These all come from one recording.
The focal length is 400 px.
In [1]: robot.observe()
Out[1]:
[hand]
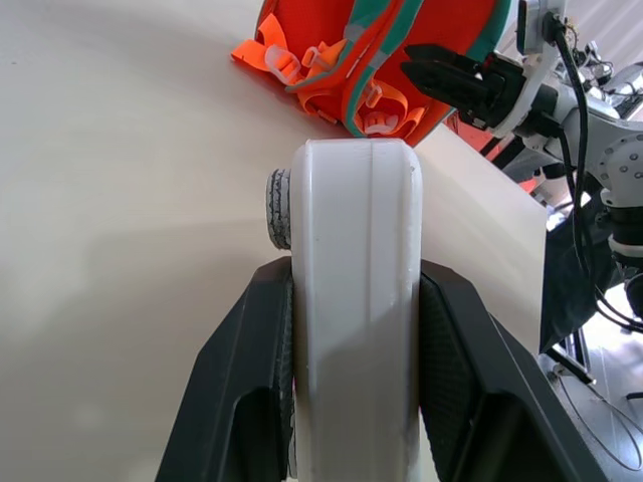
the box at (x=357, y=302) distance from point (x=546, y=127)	33.2 centimeters
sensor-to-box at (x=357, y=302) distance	7.5 centimeters
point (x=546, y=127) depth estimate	33.0 centimeters
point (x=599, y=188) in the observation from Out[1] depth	34.6 centimeters
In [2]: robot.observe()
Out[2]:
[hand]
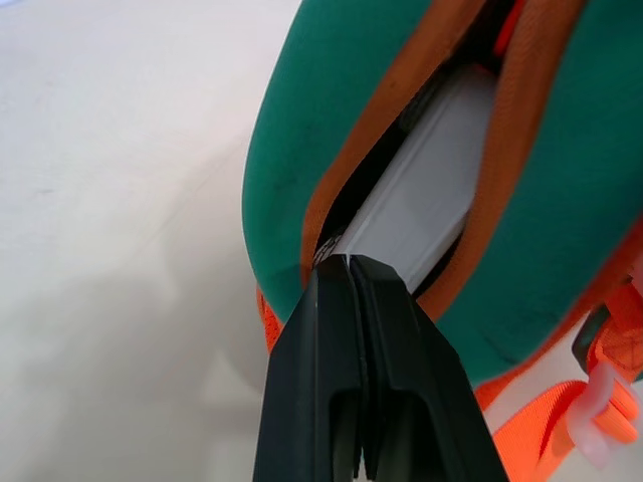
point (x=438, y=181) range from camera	9.5 centimeters
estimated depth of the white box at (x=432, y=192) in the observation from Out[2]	9.6 centimeters
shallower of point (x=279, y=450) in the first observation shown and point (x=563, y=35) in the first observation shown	point (x=279, y=450) in the first observation shown
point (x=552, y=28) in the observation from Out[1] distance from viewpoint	27.1 centimeters
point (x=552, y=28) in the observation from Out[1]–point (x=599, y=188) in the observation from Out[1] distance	15.2 centimeters
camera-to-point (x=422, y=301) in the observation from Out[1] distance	7.8 centimeters
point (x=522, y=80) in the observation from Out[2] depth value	7.4 centimeters
